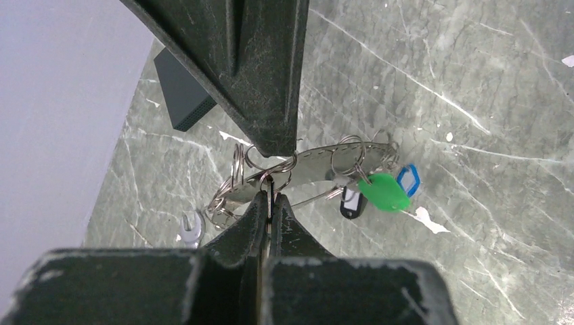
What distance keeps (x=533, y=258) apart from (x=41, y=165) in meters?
0.710

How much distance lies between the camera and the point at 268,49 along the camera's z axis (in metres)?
0.098

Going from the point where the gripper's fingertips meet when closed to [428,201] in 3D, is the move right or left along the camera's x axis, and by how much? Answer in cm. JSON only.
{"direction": "right", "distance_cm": 14.4}

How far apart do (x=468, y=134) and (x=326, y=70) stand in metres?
0.177

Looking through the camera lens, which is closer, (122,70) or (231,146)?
(231,146)

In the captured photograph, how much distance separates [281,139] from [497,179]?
24.0 cm

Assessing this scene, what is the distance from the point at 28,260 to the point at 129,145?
29.5 cm

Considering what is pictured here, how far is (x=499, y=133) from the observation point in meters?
0.260

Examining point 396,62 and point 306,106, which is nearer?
point 396,62

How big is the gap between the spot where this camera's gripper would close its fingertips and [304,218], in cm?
20.7

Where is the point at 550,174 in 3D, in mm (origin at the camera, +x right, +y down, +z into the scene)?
(218, 8, 238)

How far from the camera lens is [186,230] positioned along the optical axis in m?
0.447

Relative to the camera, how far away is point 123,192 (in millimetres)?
559

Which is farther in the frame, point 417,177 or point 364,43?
point 364,43

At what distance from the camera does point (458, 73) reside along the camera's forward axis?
0.936 feet

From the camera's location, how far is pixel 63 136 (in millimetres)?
532

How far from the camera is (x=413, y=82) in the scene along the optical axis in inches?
12.07

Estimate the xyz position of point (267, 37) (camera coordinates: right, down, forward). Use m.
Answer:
(-0.006, -0.042, 0.096)

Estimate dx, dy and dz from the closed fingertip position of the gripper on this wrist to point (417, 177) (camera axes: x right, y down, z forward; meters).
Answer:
(0.136, -0.004, 0.138)

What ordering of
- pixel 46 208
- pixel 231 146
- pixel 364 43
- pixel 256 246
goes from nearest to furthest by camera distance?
pixel 256 246, pixel 364 43, pixel 231 146, pixel 46 208

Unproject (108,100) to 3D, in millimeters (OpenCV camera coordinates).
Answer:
(-349, -125, 570)

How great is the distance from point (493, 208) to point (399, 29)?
20.9 centimetres

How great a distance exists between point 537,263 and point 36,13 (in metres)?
0.703

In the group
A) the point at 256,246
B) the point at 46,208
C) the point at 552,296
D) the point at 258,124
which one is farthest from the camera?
the point at 46,208

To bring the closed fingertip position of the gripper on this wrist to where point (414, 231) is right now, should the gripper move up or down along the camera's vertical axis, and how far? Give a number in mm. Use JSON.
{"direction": "down", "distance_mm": 48}

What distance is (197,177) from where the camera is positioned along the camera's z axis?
45.7 cm

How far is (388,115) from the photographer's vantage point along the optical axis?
315 mm
